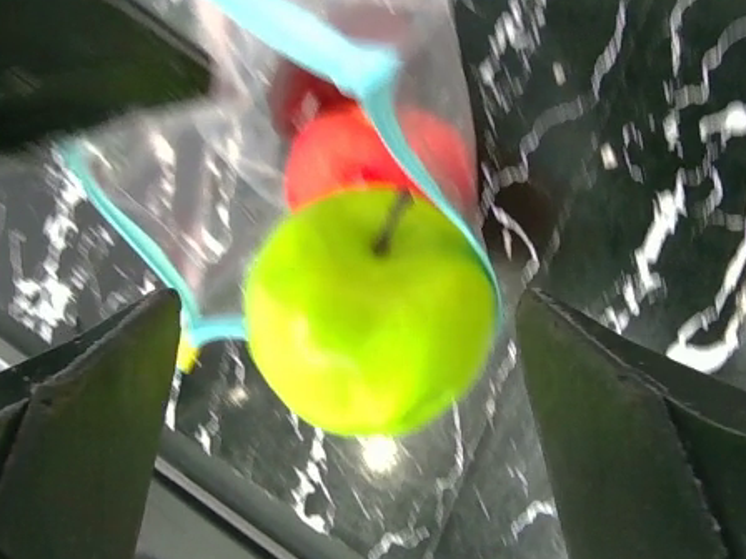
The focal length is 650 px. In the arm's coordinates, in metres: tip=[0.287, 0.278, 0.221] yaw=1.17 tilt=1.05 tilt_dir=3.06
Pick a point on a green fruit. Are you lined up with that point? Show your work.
Green fruit: pixel (382, 340)
Where the gripper would land if it went straight down: (413, 302)
Gap right in the image ≈ -0.007 m
Gap up in the image ≈ -0.011 m
Image right, in the arm's axes = (cos(yaw), sin(yaw)) = (cos(1.17), sin(1.17)) = (0.390, 0.921)
Image up, in the arm's axes = (-sin(yaw), cos(yaw)) = (-0.921, 0.390)
Move = gap right * image right + gap up * image up = -0.007 * (0.390, 0.921) + (-0.011) * (-0.921, 0.390) = (0.007, -0.011) m
New position = tip + move = (0.287, 0.278) + (0.007, -0.011) = (0.294, 0.267) m
Length of the move = sqrt(0.007^2 + (-0.011)^2) = 0.013 m
Lined up (within 0.02 m)? 0.013 < 0.02, so yes
